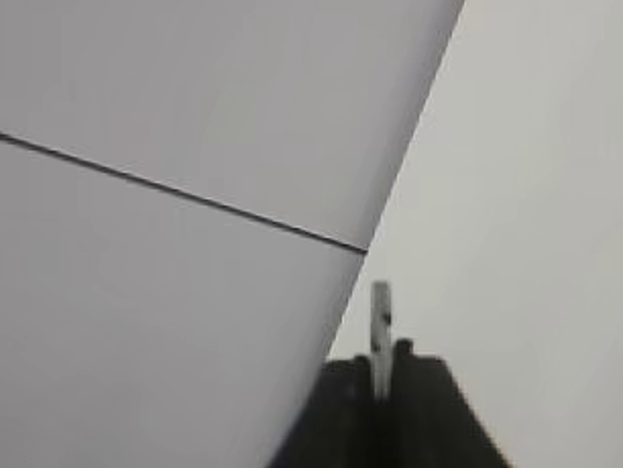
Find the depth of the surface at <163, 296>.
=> Roughly 69.5 centimetres
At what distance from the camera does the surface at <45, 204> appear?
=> Roughly 66.2 centimetres
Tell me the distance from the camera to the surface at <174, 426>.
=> Roughly 72.7 centimetres
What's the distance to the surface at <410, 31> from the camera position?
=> Roughly 66.7 centimetres
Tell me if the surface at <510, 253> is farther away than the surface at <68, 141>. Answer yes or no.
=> No
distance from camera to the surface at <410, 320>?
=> Roughly 56.2 centimetres
